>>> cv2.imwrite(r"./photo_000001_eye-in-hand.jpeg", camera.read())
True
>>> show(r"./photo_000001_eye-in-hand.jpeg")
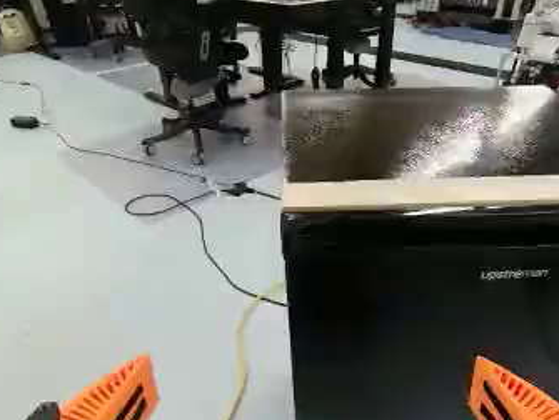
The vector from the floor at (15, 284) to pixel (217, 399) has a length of 1.0 meters.
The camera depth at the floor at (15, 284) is 1.5 meters.
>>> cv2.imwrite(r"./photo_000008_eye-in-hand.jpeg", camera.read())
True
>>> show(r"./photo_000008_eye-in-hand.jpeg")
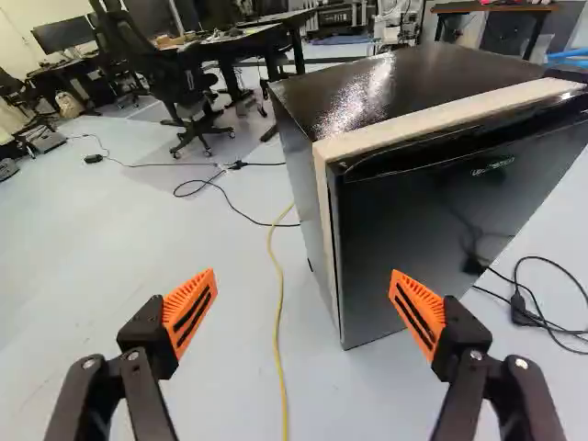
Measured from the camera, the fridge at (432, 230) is 0.4 meters away.
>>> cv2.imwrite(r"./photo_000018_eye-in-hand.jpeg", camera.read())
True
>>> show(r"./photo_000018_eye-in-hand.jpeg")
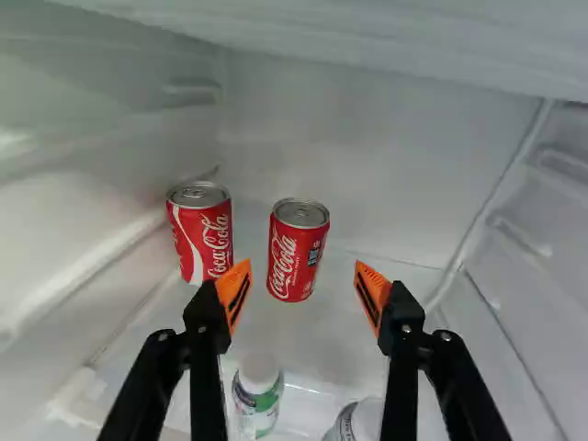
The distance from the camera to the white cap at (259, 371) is 0.2 meters.
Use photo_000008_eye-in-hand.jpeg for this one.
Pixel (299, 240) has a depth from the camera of 1.2 meters.
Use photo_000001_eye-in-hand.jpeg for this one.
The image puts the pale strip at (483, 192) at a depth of 0.4 meters.
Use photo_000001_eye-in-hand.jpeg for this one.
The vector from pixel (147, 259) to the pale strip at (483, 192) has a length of 1.4 meters.
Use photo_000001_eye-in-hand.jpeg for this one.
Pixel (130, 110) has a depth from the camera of 3.2 meters.
